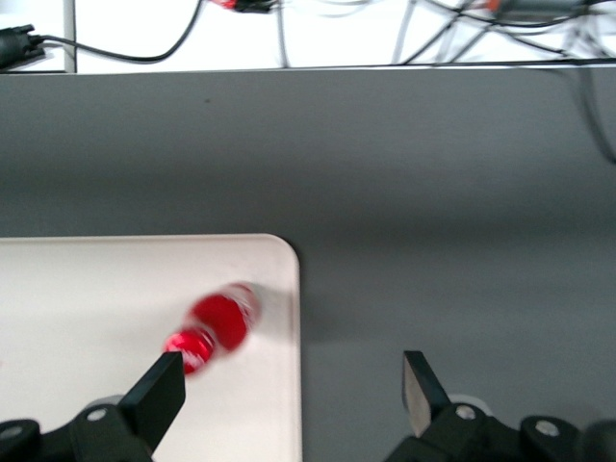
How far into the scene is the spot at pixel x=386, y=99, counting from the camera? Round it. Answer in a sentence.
The spot at pixel x=386, y=99 sits about 42 centimetres away.
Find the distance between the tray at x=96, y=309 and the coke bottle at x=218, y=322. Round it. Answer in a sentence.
It's about 18 centimetres.
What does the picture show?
A blurry bottle with a red cap and label lies on a pale tray on a grey surface, with black gripper fingers at the bottom and cables at the top.
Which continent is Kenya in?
Africa.
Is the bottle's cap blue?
No, it's red.
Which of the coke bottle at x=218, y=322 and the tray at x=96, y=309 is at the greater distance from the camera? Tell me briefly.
Probably the tray.
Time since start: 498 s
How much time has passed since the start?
498 seconds have passed since the start.
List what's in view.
A bottle, a pale tray, a grey surface, black gripper fingers and several cables.
